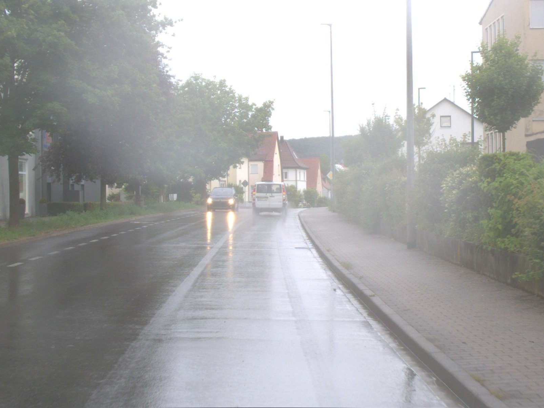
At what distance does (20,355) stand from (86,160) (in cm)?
4274

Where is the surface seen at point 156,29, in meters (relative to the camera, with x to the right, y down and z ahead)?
(-3.67, -5.53, 37.12)

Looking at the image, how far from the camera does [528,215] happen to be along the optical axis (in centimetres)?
1582

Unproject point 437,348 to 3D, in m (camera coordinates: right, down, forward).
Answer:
(1.51, 1.31, 10.65)

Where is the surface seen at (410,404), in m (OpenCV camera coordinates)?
(0.99, 1.42, 8.37)

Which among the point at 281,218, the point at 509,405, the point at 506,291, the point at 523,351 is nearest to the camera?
the point at 509,405

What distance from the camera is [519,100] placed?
1238 inches

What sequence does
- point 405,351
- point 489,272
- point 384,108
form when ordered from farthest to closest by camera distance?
point 384,108
point 489,272
point 405,351

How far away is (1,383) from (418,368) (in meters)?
3.49

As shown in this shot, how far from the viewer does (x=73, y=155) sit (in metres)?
51.9

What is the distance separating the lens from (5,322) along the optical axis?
42.6 feet

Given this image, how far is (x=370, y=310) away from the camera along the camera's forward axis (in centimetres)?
1486

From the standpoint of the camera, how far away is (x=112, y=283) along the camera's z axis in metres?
52.4

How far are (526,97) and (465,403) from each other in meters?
23.9

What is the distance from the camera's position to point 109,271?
52.2 metres

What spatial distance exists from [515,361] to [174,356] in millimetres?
2969

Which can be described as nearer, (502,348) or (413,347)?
(502,348)

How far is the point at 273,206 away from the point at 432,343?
170ft

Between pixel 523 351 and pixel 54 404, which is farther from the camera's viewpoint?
pixel 523 351

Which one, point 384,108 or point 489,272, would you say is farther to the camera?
point 384,108

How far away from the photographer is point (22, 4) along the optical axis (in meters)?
20.4

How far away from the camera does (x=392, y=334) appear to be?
12.3 metres

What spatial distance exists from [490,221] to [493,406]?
38.6ft
